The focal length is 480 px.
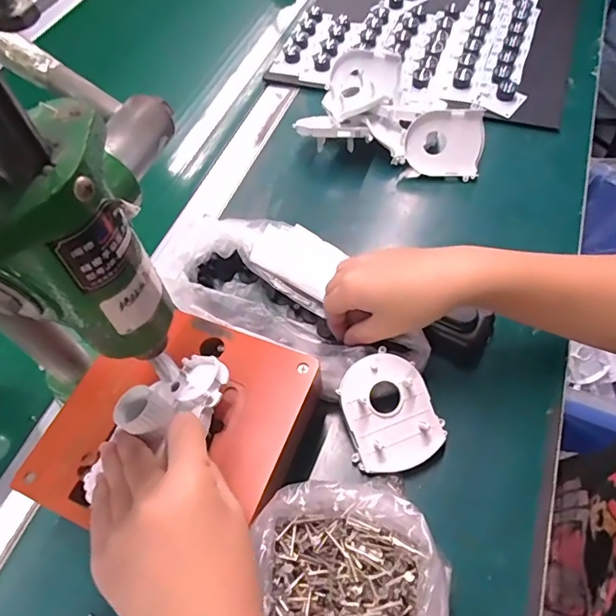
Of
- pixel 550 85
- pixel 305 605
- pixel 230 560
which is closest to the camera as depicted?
pixel 230 560

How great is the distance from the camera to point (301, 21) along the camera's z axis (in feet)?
2.13

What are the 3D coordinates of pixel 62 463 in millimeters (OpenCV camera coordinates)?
(-155, 98, 303)

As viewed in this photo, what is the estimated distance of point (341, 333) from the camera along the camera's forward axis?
396 millimetres

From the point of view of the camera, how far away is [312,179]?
1.687 feet

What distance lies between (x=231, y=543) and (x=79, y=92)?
0.750 ft

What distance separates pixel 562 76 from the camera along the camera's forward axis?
1.895 feet

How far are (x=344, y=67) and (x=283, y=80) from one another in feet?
0.31

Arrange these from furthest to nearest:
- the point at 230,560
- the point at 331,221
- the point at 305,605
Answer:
the point at 331,221 → the point at 305,605 → the point at 230,560

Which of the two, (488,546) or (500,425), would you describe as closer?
(488,546)

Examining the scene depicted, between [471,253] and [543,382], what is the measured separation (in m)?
0.14

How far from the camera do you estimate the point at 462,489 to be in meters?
0.35

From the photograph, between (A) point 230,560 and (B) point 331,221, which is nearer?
(A) point 230,560

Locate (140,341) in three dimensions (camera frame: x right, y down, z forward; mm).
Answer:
(-82, 16, 236)

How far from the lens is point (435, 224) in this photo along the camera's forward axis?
485 mm

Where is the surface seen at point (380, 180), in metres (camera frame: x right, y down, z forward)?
(0.079, -0.138, 0.517)

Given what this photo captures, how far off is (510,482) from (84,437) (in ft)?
1.00

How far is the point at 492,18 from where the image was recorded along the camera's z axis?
64.4 cm

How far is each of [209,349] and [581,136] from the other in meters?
0.47

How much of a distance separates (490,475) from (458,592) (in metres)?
0.09

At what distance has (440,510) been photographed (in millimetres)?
338

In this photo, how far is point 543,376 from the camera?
1.314ft

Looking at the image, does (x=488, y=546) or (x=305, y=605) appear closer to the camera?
(x=305, y=605)
